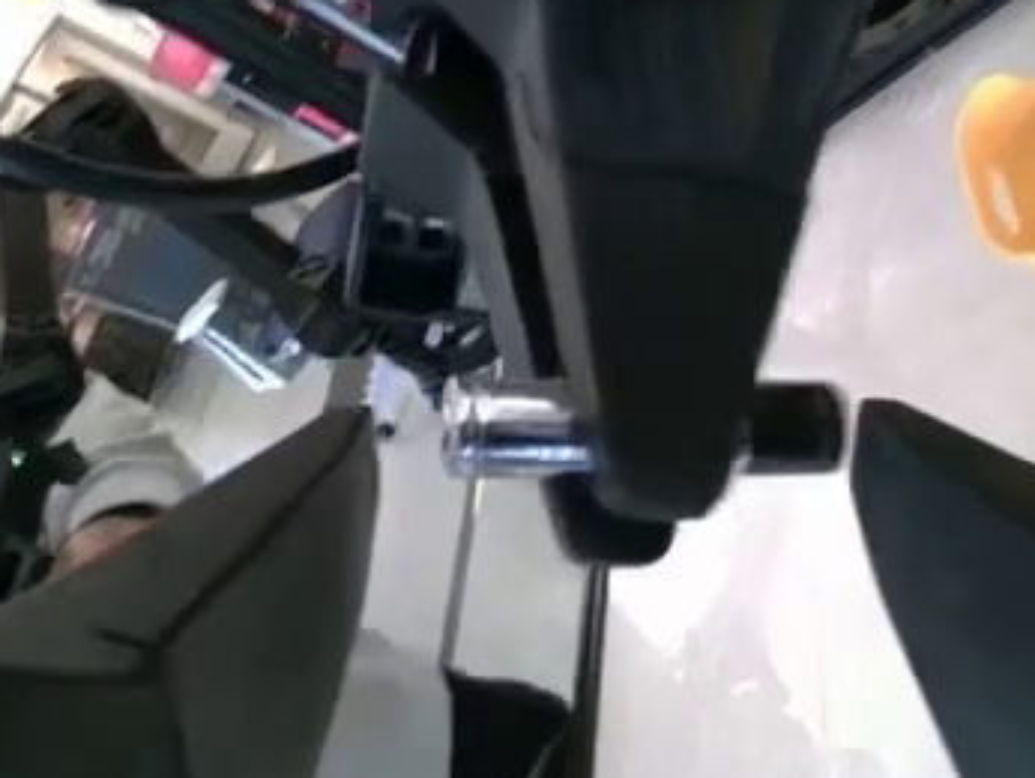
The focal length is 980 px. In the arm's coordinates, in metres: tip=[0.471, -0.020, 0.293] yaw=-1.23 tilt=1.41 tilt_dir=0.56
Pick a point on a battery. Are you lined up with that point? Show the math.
Battery: at (518, 438)
Going straight down, the gripper lands at: (626, 444)
Error right in the image ≈ -0.003 m
Error up in the image ≈ -0.005 m
Image right, in the arm's axes = (cos(yaw), sin(yaw)) = (cos(-1.23), sin(-1.23)) = (0.334, -0.942)
Image up, in the arm's axes = (-sin(yaw), cos(yaw)) = (0.942, 0.334)
Move = error right × image right + error up × image up = -0.003 × (0.334, -0.942) + (-0.005) × (0.942, 0.334) = (-0.006, 0.001) m
Target = tip + move = (0.471, -0.020) + (-0.006, 0.001) = (0.465, -0.019) m
Distance to move = √((-0.006)² + 0.001²) = 0.006 m
Lined up (within 0.02 m)? 0.006 < 0.02, so yes
